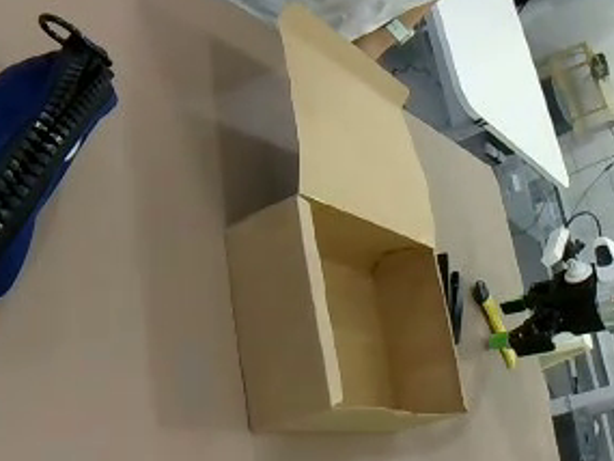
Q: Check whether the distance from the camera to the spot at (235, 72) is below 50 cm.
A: No.
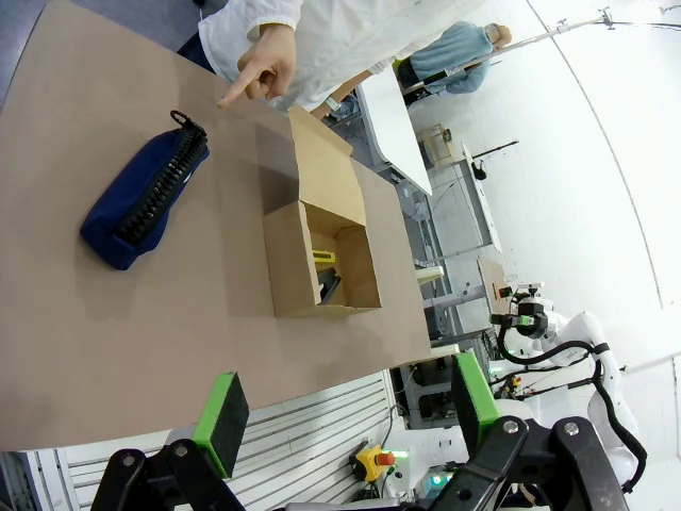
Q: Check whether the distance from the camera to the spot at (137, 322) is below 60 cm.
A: Yes.
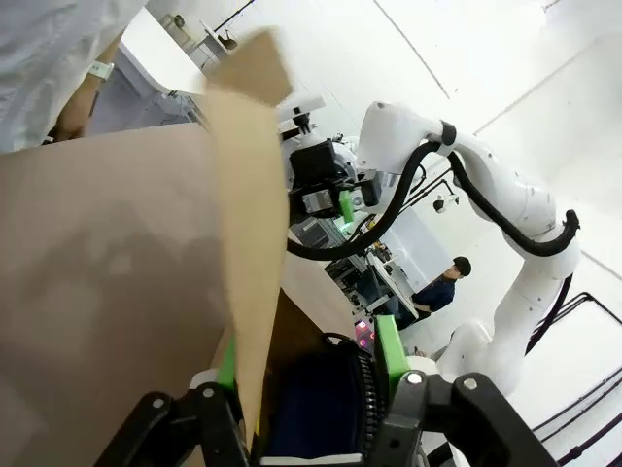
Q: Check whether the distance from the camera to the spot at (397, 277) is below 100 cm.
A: No.
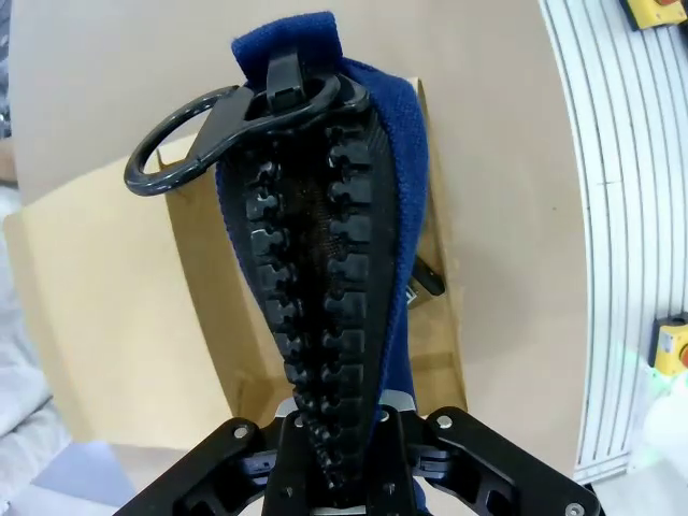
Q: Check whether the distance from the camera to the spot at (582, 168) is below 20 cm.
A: No.
